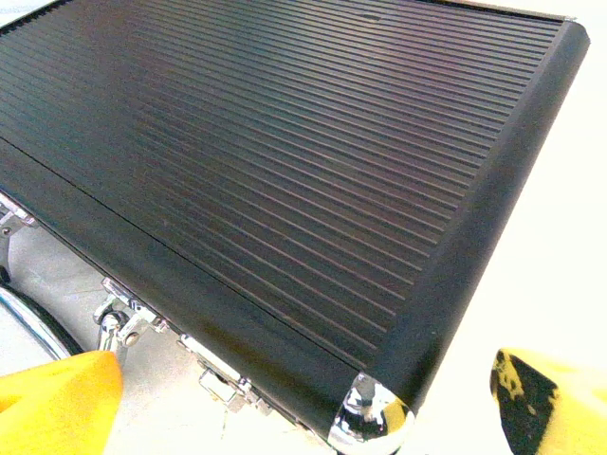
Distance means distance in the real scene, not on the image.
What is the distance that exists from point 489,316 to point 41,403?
0.15 metres

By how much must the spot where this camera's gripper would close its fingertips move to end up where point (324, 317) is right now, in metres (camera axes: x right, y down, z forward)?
(0.005, -0.012, 0.004)

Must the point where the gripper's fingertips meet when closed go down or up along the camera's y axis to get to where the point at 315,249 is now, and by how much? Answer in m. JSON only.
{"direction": "up", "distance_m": 0.029}

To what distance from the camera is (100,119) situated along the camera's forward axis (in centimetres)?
15.3

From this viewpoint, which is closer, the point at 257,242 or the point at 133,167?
the point at 257,242

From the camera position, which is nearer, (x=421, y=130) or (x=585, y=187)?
(x=421, y=130)

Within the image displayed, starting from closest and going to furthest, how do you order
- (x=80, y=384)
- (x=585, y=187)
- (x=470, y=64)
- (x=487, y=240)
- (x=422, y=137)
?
1. (x=80, y=384)
2. (x=487, y=240)
3. (x=422, y=137)
4. (x=470, y=64)
5. (x=585, y=187)

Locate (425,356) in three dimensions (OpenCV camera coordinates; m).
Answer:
(0.031, 0.031, 0.090)

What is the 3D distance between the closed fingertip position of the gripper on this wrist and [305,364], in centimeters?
0.2

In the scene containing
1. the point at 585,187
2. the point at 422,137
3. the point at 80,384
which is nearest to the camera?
the point at 80,384

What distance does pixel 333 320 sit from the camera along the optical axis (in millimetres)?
96

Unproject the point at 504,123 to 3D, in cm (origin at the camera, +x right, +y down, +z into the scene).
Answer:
(7.3, -3.7, 13.1)

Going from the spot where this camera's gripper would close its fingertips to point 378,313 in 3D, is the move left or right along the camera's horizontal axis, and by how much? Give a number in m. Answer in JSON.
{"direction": "right", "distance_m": 0.019}

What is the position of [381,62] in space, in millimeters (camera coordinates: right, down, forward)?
(36, -72, 161)

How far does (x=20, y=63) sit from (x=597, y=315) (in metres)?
0.29

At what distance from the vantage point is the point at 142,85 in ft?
0.54

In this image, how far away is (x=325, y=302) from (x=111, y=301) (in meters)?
0.09

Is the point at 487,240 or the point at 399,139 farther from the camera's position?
the point at 399,139

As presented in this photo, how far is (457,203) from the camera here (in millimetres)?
114

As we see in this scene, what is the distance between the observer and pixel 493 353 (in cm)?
14.6

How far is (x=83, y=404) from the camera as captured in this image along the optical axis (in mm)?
80

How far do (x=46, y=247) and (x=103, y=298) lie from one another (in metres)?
0.05

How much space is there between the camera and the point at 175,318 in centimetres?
10.8

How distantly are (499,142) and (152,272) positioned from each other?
12.2 cm

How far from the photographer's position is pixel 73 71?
17.9 cm

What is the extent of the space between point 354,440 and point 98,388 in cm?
6.0

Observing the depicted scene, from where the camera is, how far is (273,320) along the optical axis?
99mm
